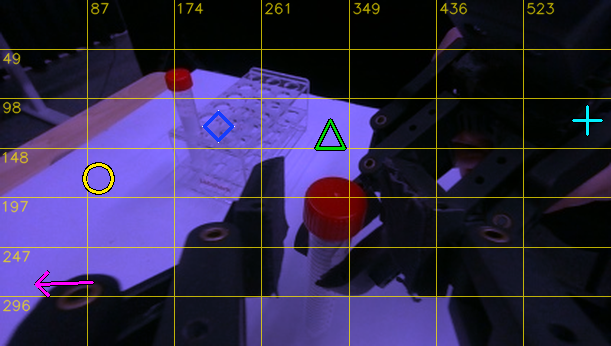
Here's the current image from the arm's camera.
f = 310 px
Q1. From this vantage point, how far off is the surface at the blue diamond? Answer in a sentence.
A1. The distance between the lens and the surface at the blue diamond is 30.5 cm.

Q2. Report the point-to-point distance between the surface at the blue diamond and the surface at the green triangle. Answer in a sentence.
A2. The distance of the surface at the blue diamond from the surface at the green triangle is about 16.3 cm.

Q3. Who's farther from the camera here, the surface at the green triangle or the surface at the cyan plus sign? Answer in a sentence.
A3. When the surface at the green triangle and the surface at the cyan plus sign are compared by camera distance, the farther is the surface at the green triangle.

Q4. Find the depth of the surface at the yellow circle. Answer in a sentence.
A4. The distance between the lens and the surface at the yellow circle is 34.3 cm.

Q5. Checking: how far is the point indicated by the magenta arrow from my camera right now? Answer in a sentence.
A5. The point indicated by the magenta arrow is at a depth of 25.1 cm.

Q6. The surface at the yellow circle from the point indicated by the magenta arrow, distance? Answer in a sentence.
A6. As the crow flies, the surface at the yellow circle to the point indicated by the magenta arrow is 12.6 cm.

